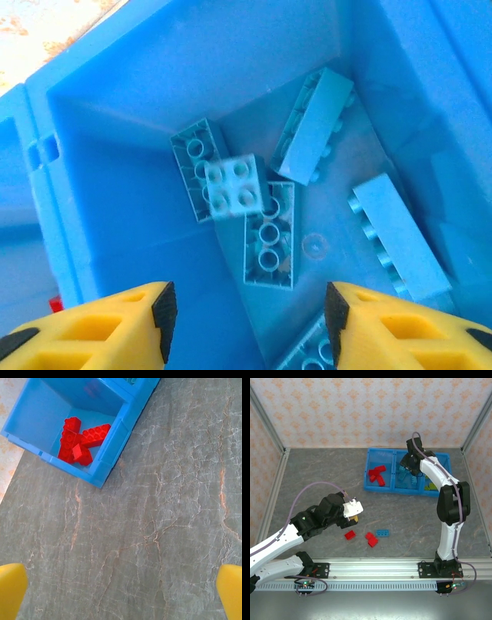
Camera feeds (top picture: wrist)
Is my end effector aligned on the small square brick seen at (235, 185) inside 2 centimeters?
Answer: Yes
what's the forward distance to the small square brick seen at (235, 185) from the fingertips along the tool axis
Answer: 8.4 centimeters more.
